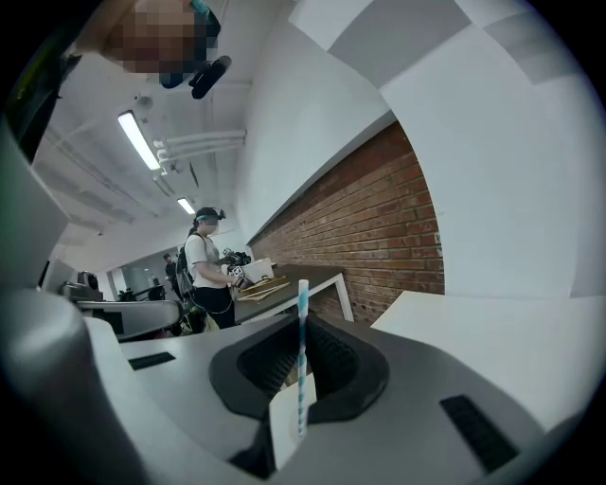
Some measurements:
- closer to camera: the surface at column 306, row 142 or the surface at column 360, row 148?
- the surface at column 360, row 148
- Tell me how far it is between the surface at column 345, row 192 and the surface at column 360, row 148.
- roughly 27.1 cm
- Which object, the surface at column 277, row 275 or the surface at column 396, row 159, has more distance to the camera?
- the surface at column 277, row 275
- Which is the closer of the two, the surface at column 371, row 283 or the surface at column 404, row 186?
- the surface at column 404, row 186
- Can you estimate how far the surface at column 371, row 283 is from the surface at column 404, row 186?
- roughly 59.7 cm
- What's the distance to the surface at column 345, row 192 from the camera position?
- roughly 82.8 cm
